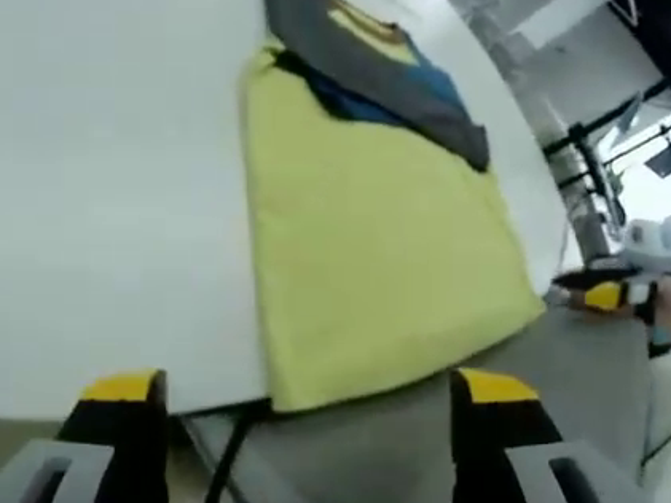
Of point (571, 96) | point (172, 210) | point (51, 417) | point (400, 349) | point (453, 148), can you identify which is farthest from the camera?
point (571, 96)

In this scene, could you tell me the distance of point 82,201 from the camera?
0.400 feet

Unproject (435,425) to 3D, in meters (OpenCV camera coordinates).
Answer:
(0.074, 0.125, 0.212)

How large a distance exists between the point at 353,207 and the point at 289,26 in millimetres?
179

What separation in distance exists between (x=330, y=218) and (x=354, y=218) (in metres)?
0.02

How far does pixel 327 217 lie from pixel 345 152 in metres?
0.06

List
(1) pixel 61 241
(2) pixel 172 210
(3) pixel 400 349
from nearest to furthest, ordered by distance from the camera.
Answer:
(1) pixel 61 241 < (2) pixel 172 210 < (3) pixel 400 349

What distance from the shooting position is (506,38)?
9.222ft

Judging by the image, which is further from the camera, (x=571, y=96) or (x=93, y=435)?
(x=571, y=96)

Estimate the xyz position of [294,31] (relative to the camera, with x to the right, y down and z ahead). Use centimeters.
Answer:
(-3.3, -19.4, 25.1)

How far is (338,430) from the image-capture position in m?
0.17

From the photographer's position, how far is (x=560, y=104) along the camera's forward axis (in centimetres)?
359.7

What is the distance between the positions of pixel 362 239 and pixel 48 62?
0.23 m

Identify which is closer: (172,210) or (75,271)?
(75,271)

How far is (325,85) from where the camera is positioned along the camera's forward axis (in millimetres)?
250

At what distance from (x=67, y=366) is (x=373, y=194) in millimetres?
217

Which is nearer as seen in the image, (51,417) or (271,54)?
(51,417)

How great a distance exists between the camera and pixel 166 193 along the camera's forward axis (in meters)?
0.15

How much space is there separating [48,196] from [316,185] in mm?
156

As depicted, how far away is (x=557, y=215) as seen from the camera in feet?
2.10

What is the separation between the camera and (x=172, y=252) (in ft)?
0.47

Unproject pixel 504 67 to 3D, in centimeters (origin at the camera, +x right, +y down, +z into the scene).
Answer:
(187.5, -193.0, 292.7)

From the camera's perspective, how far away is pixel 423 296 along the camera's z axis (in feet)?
0.79
